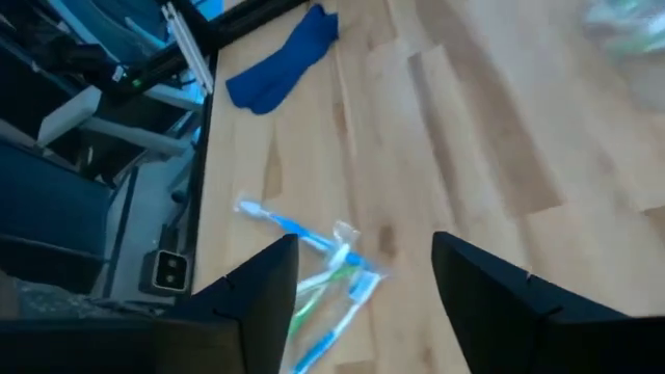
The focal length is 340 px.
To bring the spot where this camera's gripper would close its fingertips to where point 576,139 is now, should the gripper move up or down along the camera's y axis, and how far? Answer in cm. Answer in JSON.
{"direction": "up", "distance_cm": 5.9}

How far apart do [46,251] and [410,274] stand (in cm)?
206.0

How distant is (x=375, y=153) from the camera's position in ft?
1.230

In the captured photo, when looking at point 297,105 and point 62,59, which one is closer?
point 297,105

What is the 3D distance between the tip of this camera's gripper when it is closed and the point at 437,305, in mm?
204

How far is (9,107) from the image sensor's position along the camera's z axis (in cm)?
204.8

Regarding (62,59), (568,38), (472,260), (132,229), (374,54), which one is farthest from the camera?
(132,229)

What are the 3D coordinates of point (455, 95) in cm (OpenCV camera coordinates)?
(12.5, -9.9, 36.0)

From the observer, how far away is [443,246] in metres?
0.095

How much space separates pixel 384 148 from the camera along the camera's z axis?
1.221 ft

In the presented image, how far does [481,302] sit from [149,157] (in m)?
1.441

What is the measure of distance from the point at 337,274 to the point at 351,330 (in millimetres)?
53

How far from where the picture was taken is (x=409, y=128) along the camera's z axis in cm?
36.8

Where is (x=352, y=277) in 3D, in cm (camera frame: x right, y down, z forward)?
(1.3, 8.7, 32.4)

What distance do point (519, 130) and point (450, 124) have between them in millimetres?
65

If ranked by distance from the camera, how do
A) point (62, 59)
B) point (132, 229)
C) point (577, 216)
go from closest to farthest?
point (577, 216)
point (62, 59)
point (132, 229)

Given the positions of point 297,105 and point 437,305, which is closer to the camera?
point 437,305

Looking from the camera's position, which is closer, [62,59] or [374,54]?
[374,54]

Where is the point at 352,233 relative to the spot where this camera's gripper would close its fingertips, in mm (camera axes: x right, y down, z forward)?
(4, 29, 234)

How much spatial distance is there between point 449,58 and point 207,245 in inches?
14.63

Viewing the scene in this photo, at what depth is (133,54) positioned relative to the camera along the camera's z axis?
3.855 ft

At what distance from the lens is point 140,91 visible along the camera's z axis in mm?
709

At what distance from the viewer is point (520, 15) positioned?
1.203ft

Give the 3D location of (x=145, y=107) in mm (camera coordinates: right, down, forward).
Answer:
(-664, -274, 1151)

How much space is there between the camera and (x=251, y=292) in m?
0.066

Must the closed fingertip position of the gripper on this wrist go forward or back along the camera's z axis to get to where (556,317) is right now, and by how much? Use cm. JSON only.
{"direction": "back", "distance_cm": 5.3}

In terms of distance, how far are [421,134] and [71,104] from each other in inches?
42.08
